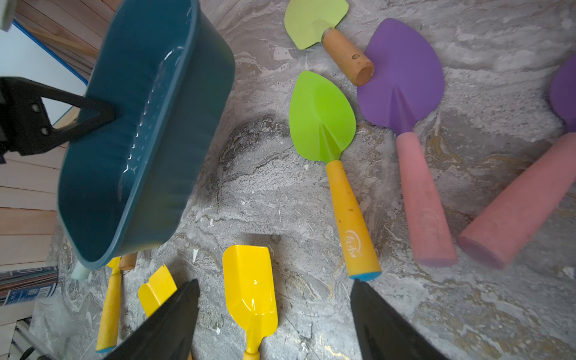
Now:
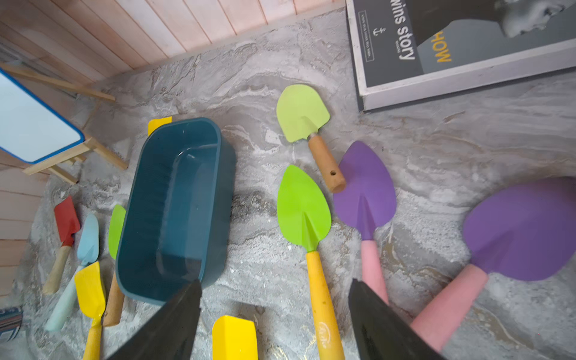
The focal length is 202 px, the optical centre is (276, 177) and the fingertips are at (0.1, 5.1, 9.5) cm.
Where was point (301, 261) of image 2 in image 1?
[321, 179]
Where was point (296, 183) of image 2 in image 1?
[310, 89]
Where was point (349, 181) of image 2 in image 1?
[377, 69]
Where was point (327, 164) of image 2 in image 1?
[347, 50]
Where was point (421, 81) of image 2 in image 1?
out of view
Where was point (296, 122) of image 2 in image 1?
[308, 29]
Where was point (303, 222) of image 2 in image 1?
[321, 134]
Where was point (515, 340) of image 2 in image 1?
out of view
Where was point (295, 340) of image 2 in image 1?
[317, 266]
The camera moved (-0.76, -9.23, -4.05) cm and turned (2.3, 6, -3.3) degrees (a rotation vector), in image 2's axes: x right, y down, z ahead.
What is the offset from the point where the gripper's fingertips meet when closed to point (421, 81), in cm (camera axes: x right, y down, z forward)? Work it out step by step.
In image 1: out of view, so can't triangulate
Estimated depth ≈ 22.9 cm
Right of the camera ≈ 16.6 cm
Down from the camera ≈ -10.2 cm
Offset = (right, down, depth) - fingertips = (16.6, -10.2, 22.9) - (0.1, 5.1, 9.5) = (16.5, -15.3, 13.4) cm
Would the fingertips close on that exact spot? no
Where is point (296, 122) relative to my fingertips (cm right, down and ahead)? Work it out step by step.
In image 1: (308, 29)
Lens distortion: small
With the camera's turn undone = (308, 29) rotated by (-2.3, -6, 3.3) degrees = (294, 44)
Disparity in y = 44 - 122 = -78 px
Pixels from centre = 44 - 177 = -133 px
Depth = (focal length × move down - pixels from centre × move ahead) / disparity = (202 × (-9.23) - (-133) × (-4.05)) / (-78) = (-1864.46 - 538.65) / (-78) = -2403.11 / (-78) = 30.8 cm
Right of the camera ≈ 3.1 cm
Down from the camera ≈ -7.8 cm
Offset = (right, down, depth) - fingertips = (3.1, -7.8, 30.8) - (0.1, 5.1, 9.5) = (3.0, -12.9, 21.3) cm
Would the fingertips close on that exact spot? no
